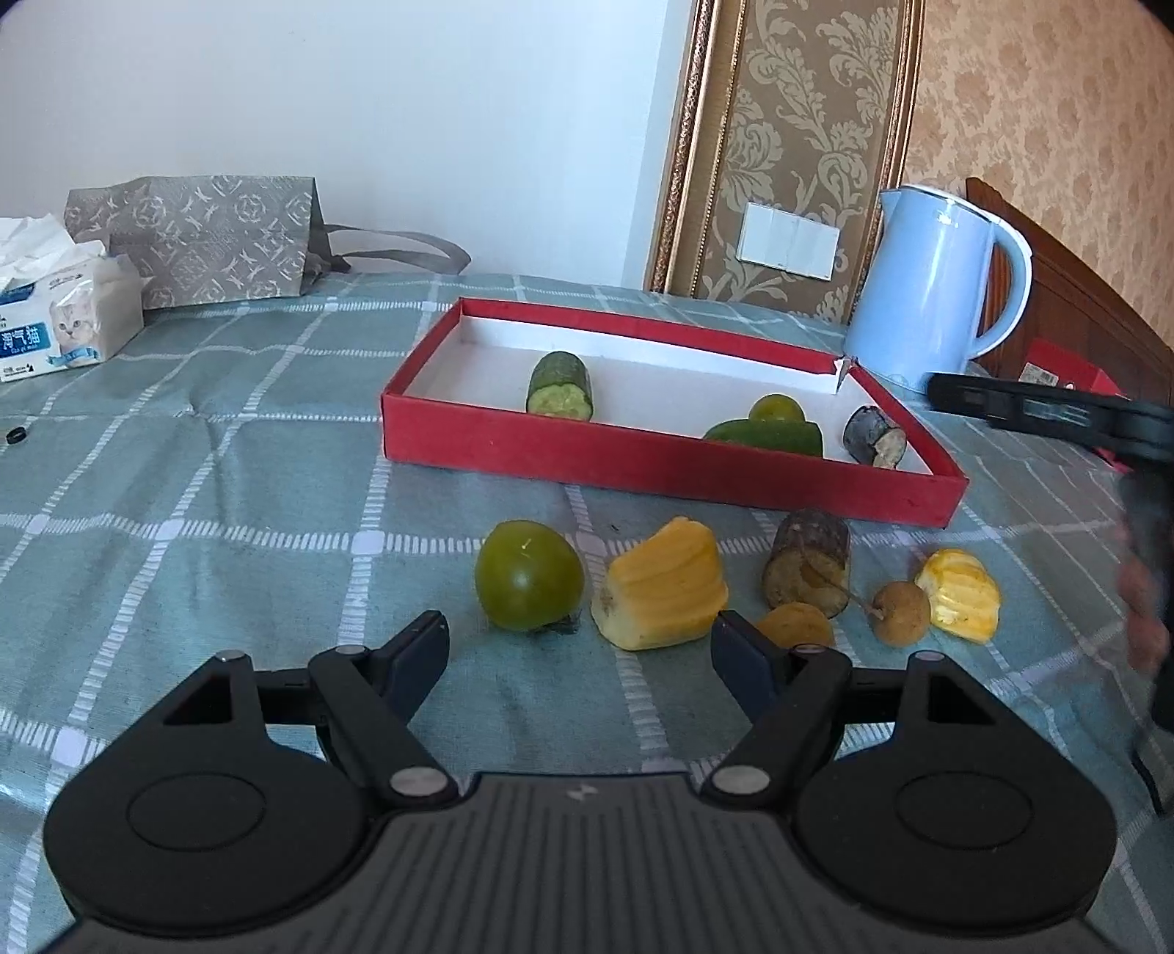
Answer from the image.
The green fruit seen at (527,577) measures 3.4 centimetres across.
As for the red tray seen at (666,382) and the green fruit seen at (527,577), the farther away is the red tray.
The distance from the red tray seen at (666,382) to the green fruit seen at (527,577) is 24.8 centimetres.
